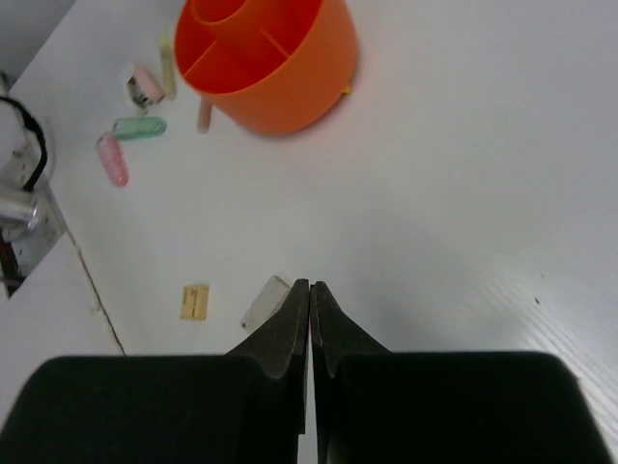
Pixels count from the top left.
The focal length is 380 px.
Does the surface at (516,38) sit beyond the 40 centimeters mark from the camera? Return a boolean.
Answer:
false
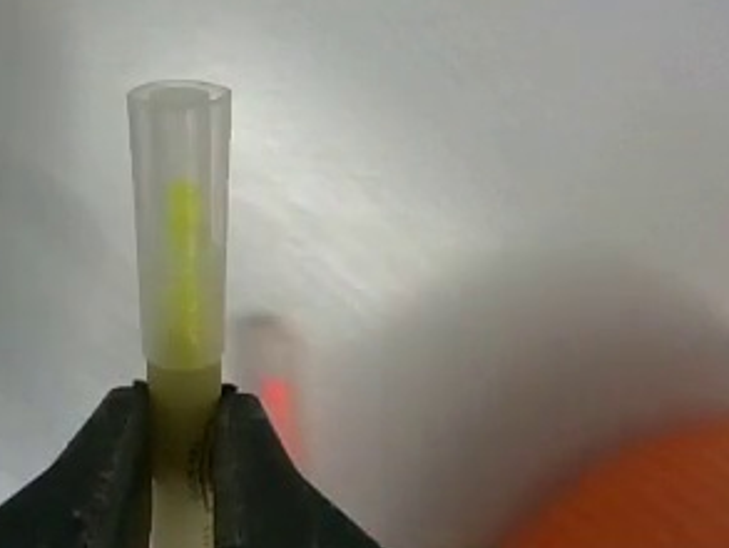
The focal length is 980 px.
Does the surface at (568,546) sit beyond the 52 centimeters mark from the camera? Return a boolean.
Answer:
false
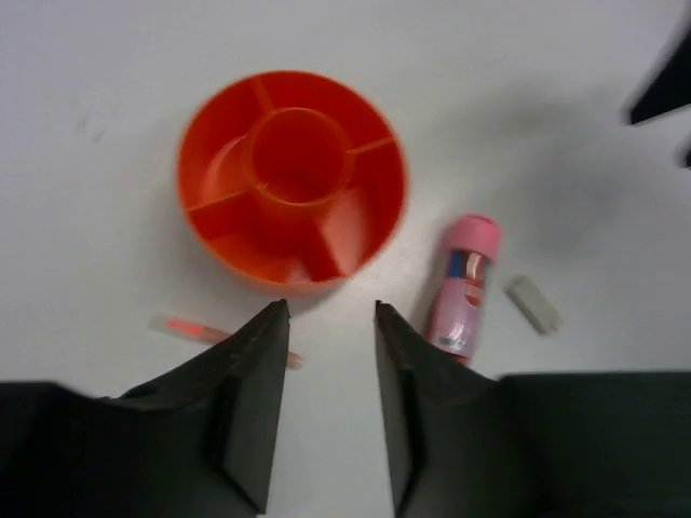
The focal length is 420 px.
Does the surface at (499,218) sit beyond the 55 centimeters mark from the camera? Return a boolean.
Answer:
false
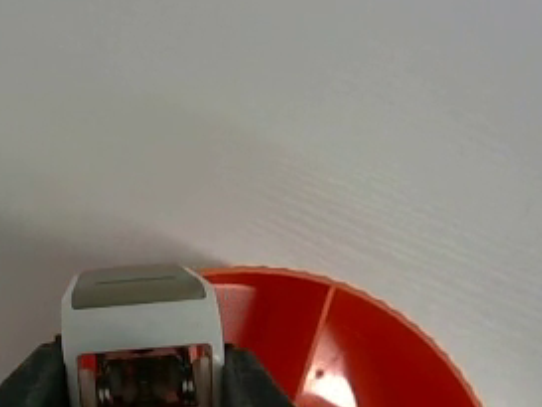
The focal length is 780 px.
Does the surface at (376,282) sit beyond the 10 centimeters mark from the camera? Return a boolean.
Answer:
true
